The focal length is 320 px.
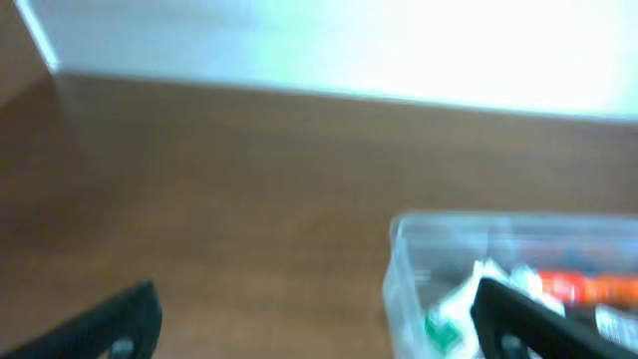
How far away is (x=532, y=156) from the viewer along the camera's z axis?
0.559 m

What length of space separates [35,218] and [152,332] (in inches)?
16.16

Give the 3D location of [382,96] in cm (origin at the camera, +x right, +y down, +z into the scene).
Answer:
(12.8, -17.4, 66.8)

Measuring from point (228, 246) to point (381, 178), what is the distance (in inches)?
9.44

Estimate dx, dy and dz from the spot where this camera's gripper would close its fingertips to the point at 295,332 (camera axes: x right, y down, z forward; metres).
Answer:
(-0.023, 0.112, 0.213)

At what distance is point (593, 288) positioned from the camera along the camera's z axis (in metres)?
0.336

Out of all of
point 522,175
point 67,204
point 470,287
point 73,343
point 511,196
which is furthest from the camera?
point 522,175

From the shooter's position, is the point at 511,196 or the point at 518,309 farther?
the point at 511,196

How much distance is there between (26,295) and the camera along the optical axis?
0.313m

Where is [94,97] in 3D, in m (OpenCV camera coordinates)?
(-0.411, -0.151, 0.583)

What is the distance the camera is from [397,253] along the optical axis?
0.282 meters

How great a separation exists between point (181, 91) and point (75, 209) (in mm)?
311

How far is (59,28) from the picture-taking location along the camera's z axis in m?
0.602

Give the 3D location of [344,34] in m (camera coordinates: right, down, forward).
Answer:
(0.044, -0.268, 0.593)

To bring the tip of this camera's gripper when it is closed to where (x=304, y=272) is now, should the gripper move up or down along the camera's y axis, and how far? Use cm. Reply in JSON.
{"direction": "down", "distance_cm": 6.8}

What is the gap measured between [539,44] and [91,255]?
770 mm

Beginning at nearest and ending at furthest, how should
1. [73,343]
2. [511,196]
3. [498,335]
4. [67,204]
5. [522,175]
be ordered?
[73,343], [498,335], [67,204], [511,196], [522,175]

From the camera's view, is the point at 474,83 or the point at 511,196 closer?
the point at 511,196

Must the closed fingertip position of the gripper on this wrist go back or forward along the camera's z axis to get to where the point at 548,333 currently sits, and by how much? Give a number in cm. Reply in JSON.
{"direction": "back", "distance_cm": 3.0}

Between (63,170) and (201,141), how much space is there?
0.617ft

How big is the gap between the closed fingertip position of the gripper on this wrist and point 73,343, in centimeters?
5.7

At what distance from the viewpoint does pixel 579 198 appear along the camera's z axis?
48.5 centimetres

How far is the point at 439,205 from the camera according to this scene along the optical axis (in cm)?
45.2

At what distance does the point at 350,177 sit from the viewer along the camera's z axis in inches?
18.94

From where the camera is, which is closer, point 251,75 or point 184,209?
point 184,209

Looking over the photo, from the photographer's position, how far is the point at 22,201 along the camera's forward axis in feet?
1.301

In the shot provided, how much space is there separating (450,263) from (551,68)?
0.497 m
